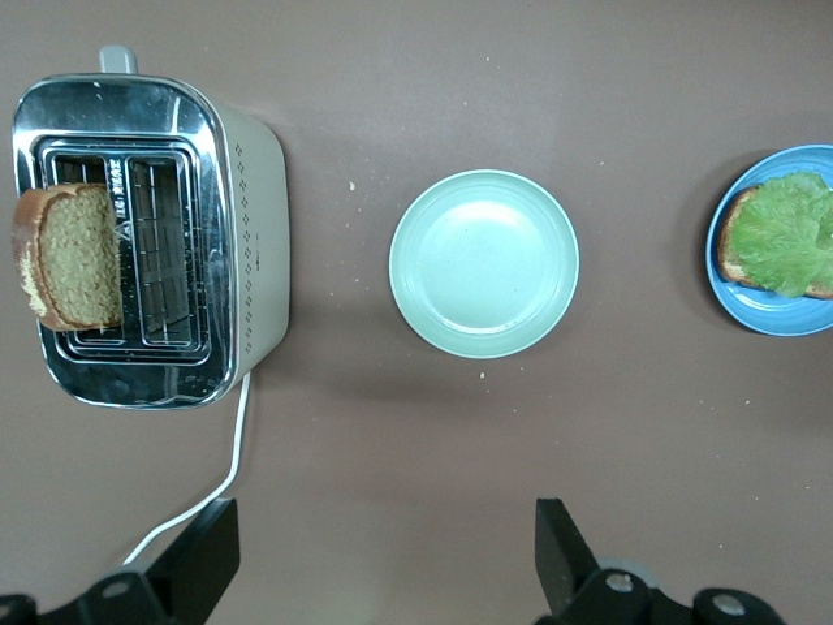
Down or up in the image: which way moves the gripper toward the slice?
up
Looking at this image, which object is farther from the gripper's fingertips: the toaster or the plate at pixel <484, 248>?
plate
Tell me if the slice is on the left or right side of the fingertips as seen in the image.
left
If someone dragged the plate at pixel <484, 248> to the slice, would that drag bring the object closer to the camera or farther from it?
closer
